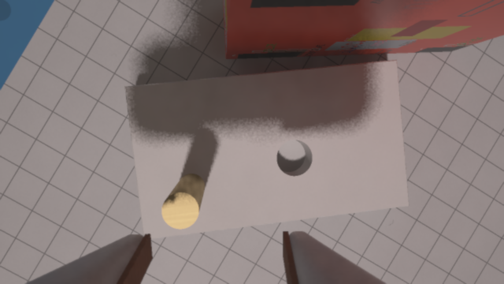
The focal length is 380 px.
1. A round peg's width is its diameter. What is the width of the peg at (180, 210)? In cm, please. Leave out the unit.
1
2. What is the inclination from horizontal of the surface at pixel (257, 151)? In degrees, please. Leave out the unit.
0
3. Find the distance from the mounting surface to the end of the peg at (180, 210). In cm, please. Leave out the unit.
4
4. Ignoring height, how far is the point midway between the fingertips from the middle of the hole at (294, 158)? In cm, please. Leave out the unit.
4
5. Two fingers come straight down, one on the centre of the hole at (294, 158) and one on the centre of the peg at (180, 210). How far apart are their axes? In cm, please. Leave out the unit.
5
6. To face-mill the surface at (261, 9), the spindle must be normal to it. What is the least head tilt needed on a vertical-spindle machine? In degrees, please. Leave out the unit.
90
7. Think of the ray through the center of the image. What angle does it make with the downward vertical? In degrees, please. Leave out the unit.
5
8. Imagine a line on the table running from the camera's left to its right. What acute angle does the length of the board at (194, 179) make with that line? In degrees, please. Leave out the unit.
6
